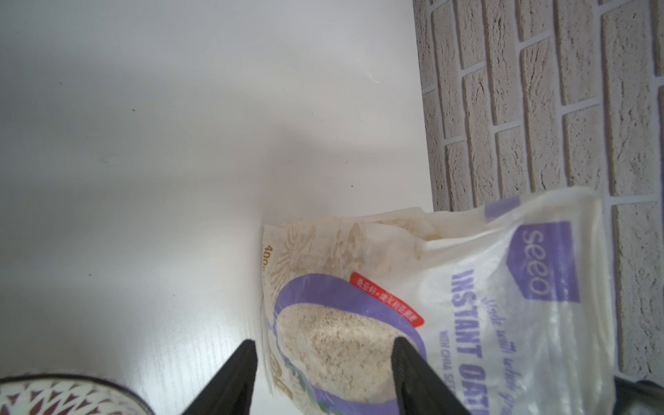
Question: Should the hand be moved left or right to match up with the bag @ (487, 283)? Reply in plain English.
Answer: Looks like right.

